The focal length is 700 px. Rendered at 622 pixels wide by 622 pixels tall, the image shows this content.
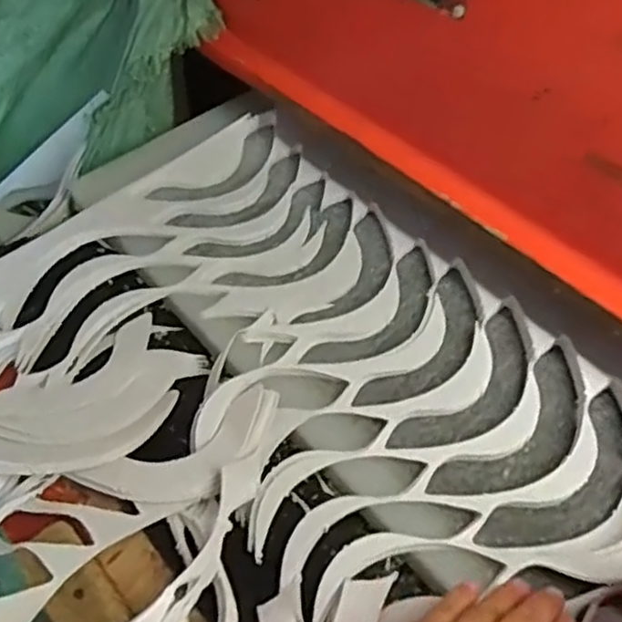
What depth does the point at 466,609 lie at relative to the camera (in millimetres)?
450

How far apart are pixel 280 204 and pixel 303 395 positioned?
219 millimetres

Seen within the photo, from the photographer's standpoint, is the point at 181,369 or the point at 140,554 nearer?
the point at 140,554

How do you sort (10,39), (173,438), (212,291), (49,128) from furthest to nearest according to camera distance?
(49,128) → (10,39) → (212,291) → (173,438)

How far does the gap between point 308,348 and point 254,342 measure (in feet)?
0.15

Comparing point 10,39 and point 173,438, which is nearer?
point 173,438

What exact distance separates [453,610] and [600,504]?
0.15 metres

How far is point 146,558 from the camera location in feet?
1.68

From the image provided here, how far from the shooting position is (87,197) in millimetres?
735

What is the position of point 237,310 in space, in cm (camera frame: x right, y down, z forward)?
(-6.7, -0.1, 61.8)

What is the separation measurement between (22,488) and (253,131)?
43.3cm

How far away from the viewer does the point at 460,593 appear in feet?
1.52

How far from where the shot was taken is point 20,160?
843 mm

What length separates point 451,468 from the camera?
54.4 cm

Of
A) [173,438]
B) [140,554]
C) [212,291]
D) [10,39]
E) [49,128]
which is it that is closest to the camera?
[140,554]

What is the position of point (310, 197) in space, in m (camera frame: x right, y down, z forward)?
(-0.003, -0.117, 0.710)

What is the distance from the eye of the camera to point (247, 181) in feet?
2.37

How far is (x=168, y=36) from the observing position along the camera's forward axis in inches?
28.14

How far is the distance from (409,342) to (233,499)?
0.668 ft

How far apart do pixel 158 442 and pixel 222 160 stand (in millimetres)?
320

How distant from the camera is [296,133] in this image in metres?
0.75

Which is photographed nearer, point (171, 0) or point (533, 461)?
point (533, 461)

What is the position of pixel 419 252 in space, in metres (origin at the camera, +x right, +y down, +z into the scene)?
(0.099, -0.057, 0.664)
